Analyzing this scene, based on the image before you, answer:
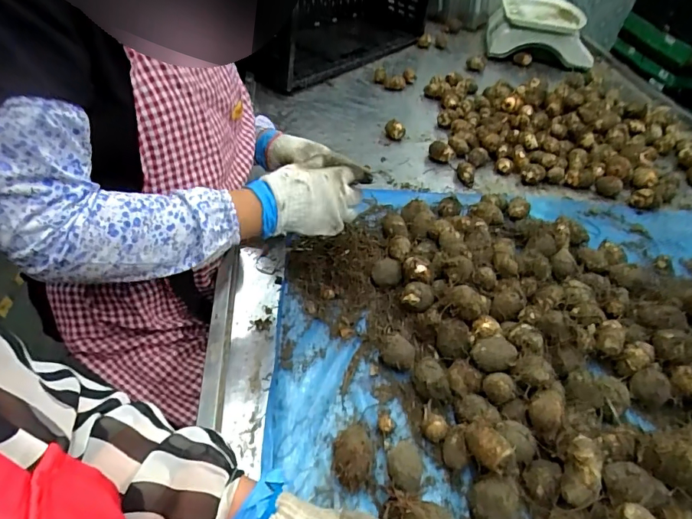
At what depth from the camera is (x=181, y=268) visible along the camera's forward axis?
0.477 metres

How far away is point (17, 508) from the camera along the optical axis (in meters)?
0.175

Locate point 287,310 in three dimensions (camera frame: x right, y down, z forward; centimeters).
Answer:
(-7.9, 6.9, 60.9)

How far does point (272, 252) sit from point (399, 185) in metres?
0.301

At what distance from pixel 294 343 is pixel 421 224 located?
274mm

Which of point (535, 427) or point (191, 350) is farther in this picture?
point (191, 350)

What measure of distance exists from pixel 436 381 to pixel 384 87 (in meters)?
0.868

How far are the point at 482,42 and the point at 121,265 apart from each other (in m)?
1.299

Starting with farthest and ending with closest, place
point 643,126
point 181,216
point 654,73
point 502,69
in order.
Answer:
point 654,73
point 502,69
point 643,126
point 181,216

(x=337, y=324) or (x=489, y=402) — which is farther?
(x=337, y=324)

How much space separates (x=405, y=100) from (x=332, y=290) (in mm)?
688

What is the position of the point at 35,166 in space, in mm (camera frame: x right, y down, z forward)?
(-259, -78, 375)

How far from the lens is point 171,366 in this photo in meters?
0.582

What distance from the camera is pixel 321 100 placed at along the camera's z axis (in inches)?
42.09

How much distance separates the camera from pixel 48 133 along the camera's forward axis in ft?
1.240

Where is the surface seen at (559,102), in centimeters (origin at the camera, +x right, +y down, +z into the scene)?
(48.4, -35.5, 101.9)

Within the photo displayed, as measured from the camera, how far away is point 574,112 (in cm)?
97.6

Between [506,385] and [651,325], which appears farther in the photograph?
[651,325]

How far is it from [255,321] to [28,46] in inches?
14.52

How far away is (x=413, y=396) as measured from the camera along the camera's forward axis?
523mm

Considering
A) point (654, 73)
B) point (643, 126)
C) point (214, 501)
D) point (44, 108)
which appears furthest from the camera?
point (654, 73)

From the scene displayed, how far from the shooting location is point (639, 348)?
55.8 cm

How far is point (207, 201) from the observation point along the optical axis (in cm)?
47.4
